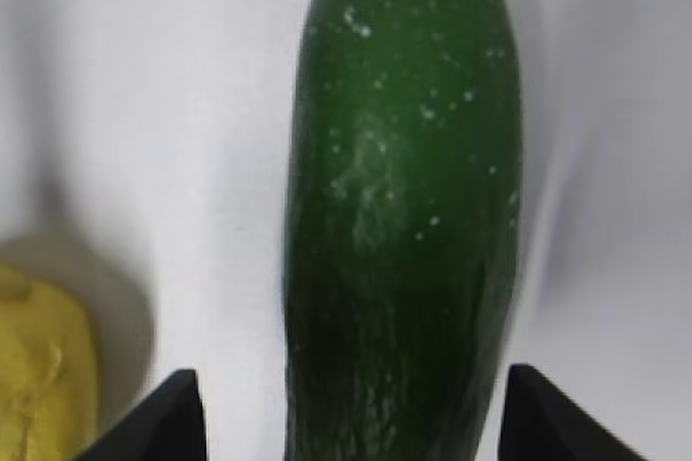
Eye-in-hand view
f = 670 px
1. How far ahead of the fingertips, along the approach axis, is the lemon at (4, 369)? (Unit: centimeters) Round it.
1
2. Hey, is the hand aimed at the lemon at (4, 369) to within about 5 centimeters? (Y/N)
N.
